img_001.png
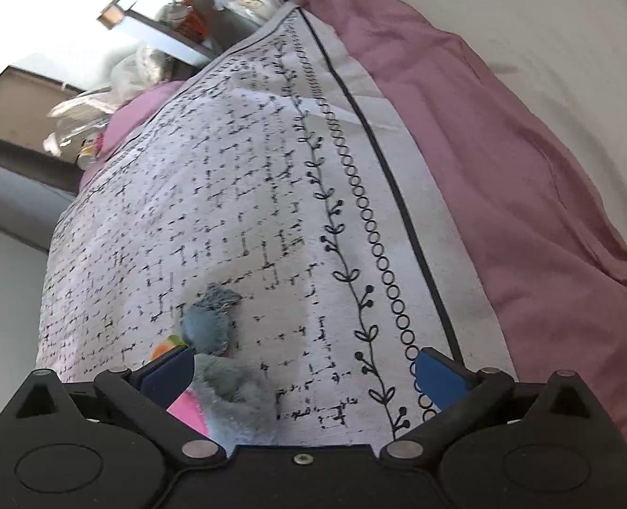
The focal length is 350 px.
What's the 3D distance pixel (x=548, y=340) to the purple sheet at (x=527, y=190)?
The distance is about 3.7 in.
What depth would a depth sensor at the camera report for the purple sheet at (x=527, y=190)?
Around 7.4 in.
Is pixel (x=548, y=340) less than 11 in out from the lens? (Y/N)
Y
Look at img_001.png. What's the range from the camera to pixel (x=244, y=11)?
Looks like 28.9 in.
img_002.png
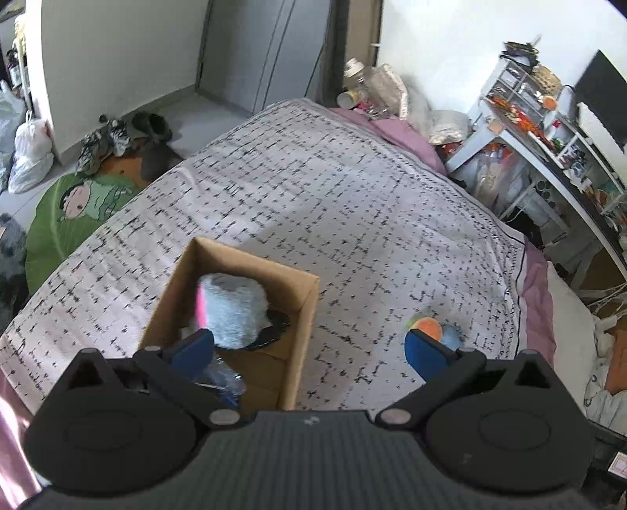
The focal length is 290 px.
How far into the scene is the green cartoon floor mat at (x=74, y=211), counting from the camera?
Maybe 32.6 in.
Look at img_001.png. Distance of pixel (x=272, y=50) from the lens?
Pixel (x=272, y=50) sits about 17.4 in away.
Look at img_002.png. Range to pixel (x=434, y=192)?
Somewhere near 25.6 in.
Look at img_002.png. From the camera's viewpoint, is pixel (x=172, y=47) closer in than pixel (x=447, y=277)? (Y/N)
N
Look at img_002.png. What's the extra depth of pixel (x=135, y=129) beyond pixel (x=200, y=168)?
Something like 25.4 in.
